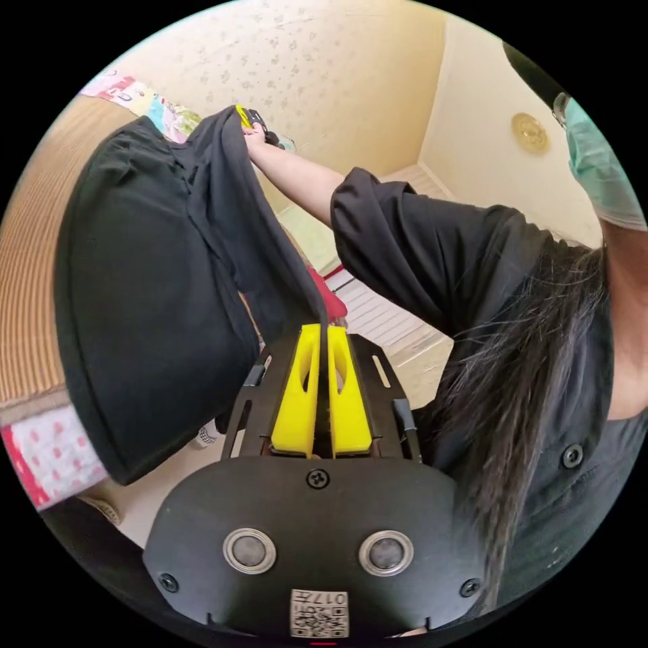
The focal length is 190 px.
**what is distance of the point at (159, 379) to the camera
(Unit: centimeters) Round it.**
14 cm

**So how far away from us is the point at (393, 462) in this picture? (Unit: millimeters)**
49 mm

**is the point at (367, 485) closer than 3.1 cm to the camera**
No

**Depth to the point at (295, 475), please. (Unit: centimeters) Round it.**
5 cm

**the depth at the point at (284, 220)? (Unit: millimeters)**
1994 mm

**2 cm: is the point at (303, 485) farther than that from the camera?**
Yes

